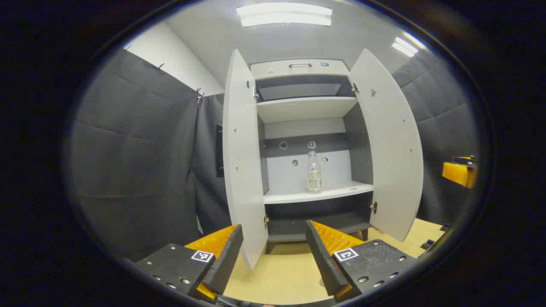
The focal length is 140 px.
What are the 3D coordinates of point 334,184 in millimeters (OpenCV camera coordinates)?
(360, 193, 715)

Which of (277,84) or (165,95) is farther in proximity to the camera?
(165,95)

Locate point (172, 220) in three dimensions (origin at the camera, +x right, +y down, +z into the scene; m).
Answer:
(-0.737, 0.548, 0.697)

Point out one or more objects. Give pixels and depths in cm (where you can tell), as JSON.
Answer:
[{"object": "clear plastic bottle", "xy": [314, 172]}, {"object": "cabinet shelf", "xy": [324, 194], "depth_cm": 53.3}]

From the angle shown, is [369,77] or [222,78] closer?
[369,77]

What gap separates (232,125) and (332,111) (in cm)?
62.2

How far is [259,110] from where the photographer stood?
657mm

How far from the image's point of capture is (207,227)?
1.004 meters

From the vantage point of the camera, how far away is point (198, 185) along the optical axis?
3.458 feet

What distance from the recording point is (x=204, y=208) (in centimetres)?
102.3

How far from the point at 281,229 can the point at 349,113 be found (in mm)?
803

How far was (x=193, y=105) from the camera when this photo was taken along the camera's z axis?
119.2 cm

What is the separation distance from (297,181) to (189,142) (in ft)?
3.315

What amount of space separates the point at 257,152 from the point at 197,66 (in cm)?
259.9

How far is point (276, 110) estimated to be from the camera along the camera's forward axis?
67.0cm

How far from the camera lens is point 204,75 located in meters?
2.010

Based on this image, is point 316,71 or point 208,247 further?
point 316,71

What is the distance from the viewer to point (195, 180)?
3.491 ft
